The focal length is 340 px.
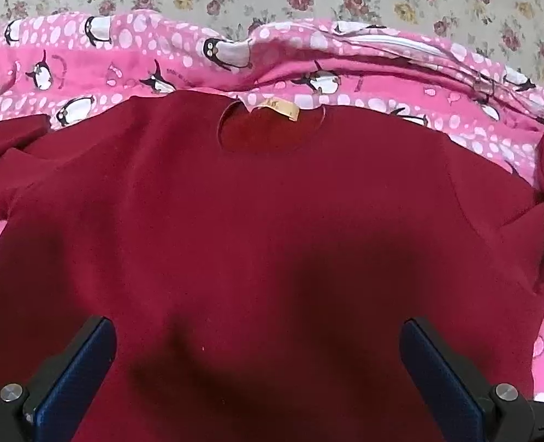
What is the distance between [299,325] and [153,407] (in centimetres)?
8.0

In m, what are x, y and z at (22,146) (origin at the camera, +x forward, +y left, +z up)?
(0.294, 0.277, 0.084)

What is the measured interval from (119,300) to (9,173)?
205 mm

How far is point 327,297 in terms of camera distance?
16.6 cm

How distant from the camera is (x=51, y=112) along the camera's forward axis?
35.2 centimetres

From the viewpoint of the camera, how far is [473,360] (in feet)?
0.44

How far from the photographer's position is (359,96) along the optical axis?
1.024ft

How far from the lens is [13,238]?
0.638ft

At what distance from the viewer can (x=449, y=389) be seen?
0.07 meters

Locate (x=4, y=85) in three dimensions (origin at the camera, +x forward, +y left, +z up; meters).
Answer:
(0.336, 0.376, 0.195)

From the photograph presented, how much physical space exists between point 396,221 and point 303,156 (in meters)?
0.09

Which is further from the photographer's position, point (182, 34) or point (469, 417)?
point (182, 34)

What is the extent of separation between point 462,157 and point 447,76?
0.12m

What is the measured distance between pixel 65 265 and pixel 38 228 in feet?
0.15

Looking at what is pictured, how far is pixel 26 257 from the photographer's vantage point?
0.602ft

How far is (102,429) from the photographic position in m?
0.12

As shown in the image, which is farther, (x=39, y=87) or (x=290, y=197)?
(x=39, y=87)

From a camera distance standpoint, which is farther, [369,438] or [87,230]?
[87,230]

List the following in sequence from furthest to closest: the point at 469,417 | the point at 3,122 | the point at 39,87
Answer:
the point at 39,87 → the point at 3,122 → the point at 469,417

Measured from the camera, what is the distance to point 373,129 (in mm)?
272

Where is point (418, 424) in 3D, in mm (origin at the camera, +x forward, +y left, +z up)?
(123, -69, -92)

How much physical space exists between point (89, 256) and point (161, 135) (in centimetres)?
12.9

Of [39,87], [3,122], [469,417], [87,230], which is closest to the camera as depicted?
[469,417]
